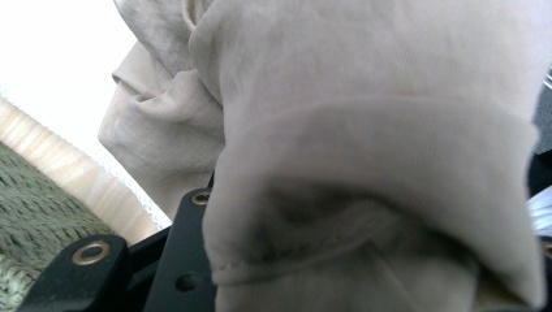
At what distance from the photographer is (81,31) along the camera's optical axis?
236 millimetres

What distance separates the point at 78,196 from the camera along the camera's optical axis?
21.6 centimetres

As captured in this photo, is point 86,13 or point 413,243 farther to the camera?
point 86,13

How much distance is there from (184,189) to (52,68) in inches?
6.92

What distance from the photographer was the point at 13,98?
0.727ft

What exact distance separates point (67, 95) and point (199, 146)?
165 millimetres

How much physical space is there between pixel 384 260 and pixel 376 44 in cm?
4.3

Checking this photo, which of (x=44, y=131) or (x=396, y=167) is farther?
(x=44, y=131)

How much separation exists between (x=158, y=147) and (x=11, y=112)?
0.178 m

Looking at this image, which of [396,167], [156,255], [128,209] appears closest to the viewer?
[396,167]

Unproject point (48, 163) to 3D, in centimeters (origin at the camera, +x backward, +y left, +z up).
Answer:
(-21.8, 17.7, -0.5)

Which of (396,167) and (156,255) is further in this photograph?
(156,255)

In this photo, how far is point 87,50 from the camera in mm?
234

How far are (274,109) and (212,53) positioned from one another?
44mm

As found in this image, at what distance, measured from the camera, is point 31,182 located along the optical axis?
185 millimetres

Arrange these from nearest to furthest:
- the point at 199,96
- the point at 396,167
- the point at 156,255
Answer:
the point at 396,167, the point at 156,255, the point at 199,96

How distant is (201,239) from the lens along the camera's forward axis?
2.70 inches

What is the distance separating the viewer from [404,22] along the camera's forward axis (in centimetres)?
5.8

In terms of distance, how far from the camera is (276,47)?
0.068 meters

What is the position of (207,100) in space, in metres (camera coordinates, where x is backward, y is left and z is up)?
(-0.122, 0.030, 0.024)

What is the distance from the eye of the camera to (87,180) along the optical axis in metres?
0.219

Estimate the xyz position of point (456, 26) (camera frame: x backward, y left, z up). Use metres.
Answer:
(-0.058, -0.037, 0.027)
